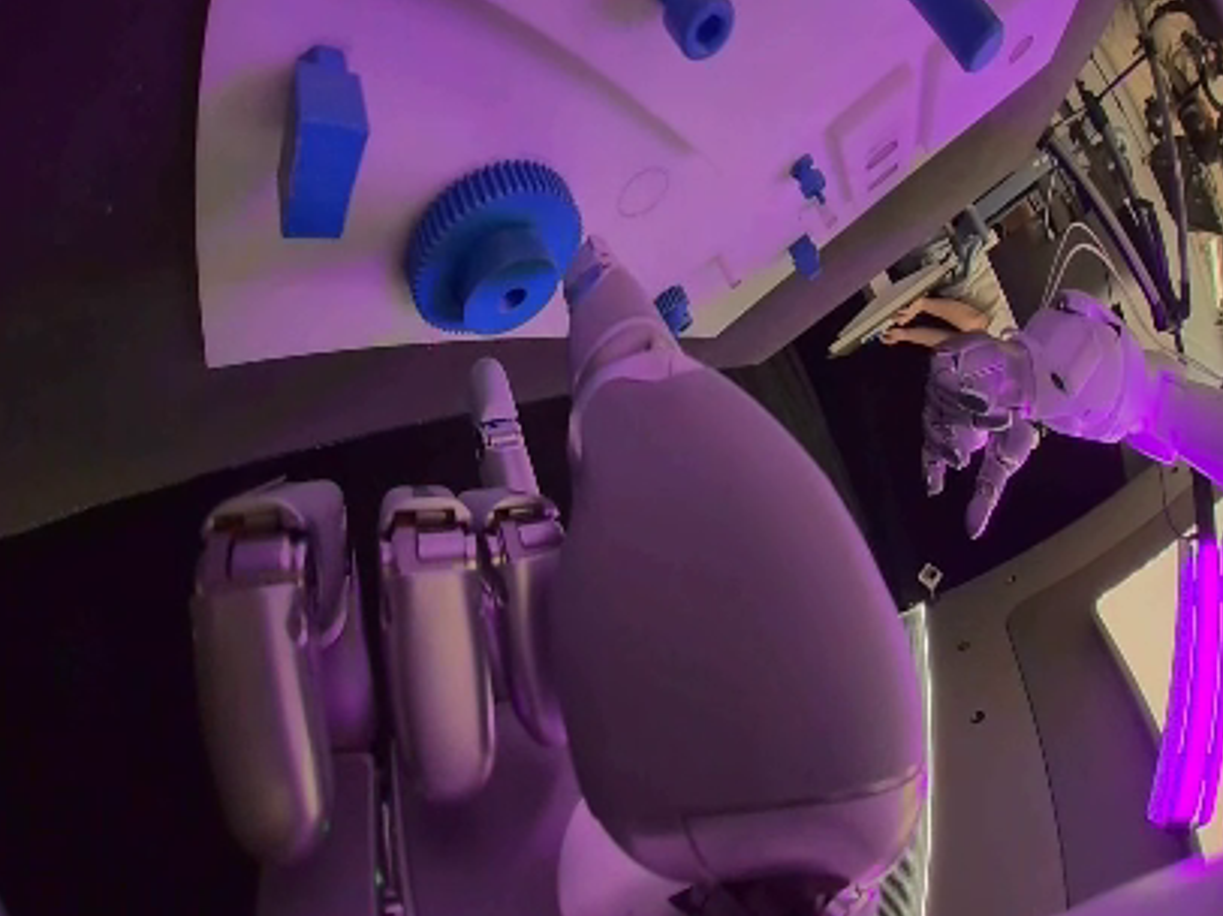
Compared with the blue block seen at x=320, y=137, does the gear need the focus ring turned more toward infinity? yes
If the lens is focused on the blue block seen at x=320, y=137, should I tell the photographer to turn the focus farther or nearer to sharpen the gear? farther
